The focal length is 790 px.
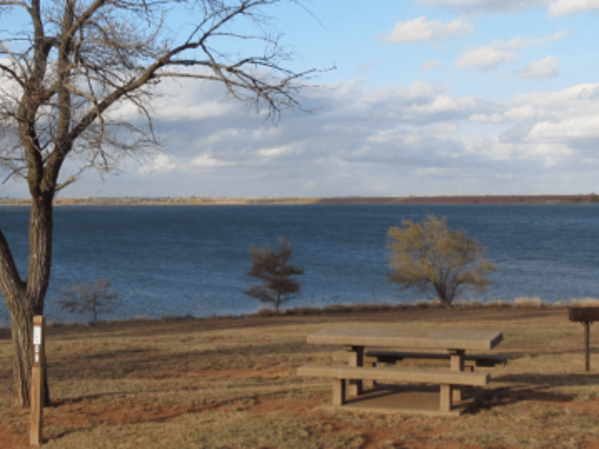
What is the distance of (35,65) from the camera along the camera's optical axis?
29.9ft

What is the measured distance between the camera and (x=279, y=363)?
44.3 ft

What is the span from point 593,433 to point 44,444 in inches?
213

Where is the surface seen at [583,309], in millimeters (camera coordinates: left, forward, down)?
(-3823, 10432, 1149)

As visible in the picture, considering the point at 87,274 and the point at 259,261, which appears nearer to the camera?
the point at 259,261

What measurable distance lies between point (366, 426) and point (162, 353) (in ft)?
25.4

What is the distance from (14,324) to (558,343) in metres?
11.4

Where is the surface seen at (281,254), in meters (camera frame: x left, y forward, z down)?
(0.81, 36.64, 1.41)

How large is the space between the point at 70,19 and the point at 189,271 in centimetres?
4987

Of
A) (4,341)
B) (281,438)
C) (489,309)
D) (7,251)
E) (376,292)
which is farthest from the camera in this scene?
(376,292)

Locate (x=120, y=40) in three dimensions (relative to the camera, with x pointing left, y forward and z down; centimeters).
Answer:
(202, 911, -209)

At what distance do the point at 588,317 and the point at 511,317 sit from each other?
45.2ft

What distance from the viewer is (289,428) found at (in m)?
8.01

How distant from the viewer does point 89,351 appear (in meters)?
15.9

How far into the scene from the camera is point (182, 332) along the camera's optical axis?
2005 cm

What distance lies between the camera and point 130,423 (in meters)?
8.66

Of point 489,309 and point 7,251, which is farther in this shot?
point 489,309

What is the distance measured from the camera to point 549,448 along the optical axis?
716 centimetres

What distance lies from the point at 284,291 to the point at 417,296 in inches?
435

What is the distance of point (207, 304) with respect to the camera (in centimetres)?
4099

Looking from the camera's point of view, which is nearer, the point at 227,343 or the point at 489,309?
the point at 227,343

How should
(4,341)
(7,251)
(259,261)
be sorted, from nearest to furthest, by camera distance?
(7,251) < (4,341) < (259,261)

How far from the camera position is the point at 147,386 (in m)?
11.1
